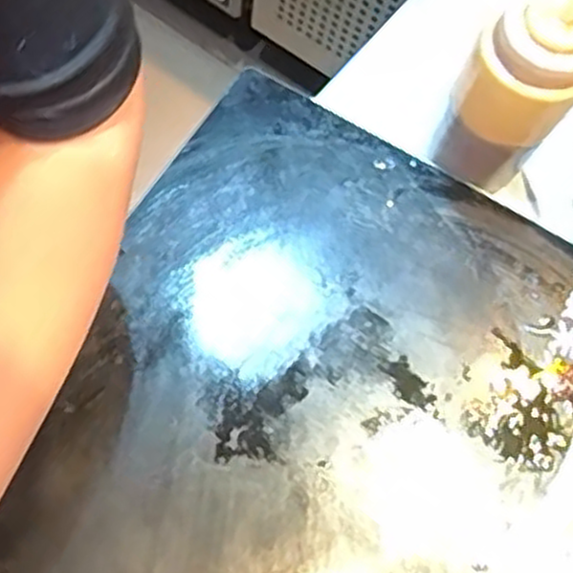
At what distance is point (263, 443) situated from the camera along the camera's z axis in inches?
18.27

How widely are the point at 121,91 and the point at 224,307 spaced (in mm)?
224

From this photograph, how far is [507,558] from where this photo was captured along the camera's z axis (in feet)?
1.513

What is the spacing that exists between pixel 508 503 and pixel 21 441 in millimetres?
287

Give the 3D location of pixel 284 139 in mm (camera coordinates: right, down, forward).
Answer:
(-3, -104, 530)

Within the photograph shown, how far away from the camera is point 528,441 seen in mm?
486

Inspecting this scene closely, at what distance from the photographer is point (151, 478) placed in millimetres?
451

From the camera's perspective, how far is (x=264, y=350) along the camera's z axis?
48.1cm

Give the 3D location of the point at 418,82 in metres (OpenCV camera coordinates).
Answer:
(0.192, -0.307, 1.144)

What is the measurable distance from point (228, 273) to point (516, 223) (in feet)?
0.636

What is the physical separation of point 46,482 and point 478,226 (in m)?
0.313

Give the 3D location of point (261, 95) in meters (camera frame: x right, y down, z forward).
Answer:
(-0.019, -0.139, 0.541)

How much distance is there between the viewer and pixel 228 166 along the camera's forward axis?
0.517 m

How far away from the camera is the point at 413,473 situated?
469 millimetres

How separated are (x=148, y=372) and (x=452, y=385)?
0.598 feet

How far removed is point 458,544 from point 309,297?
0.523 feet

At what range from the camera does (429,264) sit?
0.513 metres

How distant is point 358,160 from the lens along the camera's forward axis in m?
0.529
